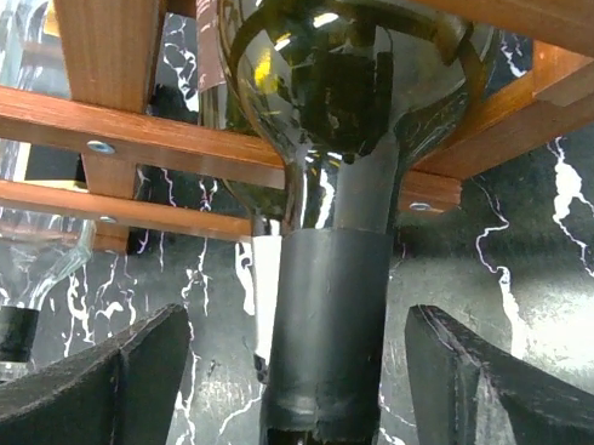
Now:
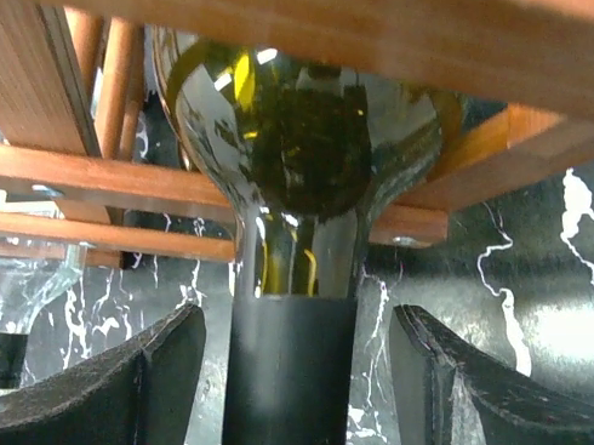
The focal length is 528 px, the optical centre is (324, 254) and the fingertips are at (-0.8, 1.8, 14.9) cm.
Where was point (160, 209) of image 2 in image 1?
[199, 167]
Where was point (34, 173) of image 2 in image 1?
[94, 128]
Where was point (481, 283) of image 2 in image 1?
[480, 261]
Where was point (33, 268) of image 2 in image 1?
[49, 243]
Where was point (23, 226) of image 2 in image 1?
[47, 198]
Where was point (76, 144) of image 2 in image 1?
[136, 101]
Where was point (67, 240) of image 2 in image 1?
[87, 214]
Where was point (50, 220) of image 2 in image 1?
[72, 193]
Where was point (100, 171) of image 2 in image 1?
[153, 128]
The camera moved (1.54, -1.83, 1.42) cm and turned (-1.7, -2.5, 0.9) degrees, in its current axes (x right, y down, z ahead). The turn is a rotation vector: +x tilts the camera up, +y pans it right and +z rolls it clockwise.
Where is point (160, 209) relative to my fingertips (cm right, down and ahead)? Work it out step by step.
In image 1: (199, 167)
Lens distortion: small
With the camera's turn undone = (199, 167) rotated by (1.7, 2.5, -0.9) degrees = (221, 154)
Parallax in x = 221 − 160 = 61 px
Pixels from centre = 221 − 324 = -103 px
Depth = (focal length × move right − pixels from centre × move ahead) ÷ parallax = (528 × 1.54 − (-103) × 1.42) ÷ 61 = (813.12 − (-146.26)) ÷ 61 = 959.38 ÷ 61 = 15.7 cm
Right of the camera = (x − centre x) × depth ÷ focal length = (160 − 324) × 15.7 ÷ 528 = -4.9 cm
Down from the camera = (y − centre y) × depth ÷ focal length = (209 − 254) × 15.7 ÷ 528 = -1.3 cm
Offset = (right, down, depth) − fingertips = (-4.9, -1.3, 15.7) − (-0.8, 1.8, 14.9) = (-4.1, -3.1, 0.8) cm
Would the fingertips close on that exact spot? no
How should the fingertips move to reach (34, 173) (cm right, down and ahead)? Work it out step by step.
In image 1: (94, 128)
Lens distortion: small
With the camera's turn undone = (94, 128) rotated by (1.7, 2.5, -0.9) degrees = (117, 117)
Parallax in x = 117 − 34 = 83 px
Pixels from centre = 117 − 324 = -207 px
Depth = (focal length × move right − pixels from centre × move ahead) ÷ parallax = (528 × 1.54 − (-207) × 1.42) ÷ 83 = (813.12 − (-293.94)) ÷ 83 = 1107.06 ÷ 83 = 13.3 cm
Right of the camera = (x − centre x) × depth ÷ focal length = (34 − 324) × 13.3 ÷ 528 = -7.3 cm
Down from the camera = (y − centre y) × depth ÷ focal length = (173 − 254) × 13.3 ÷ 528 = -2.0 cm
Offset = (right, down, depth) − fingertips = (-7.3, -2.0, 13.3) − (-0.8, 1.8, 14.9) = (-6.5, -3.8, -1.6) cm
Would the fingertips close on that exact spot? no
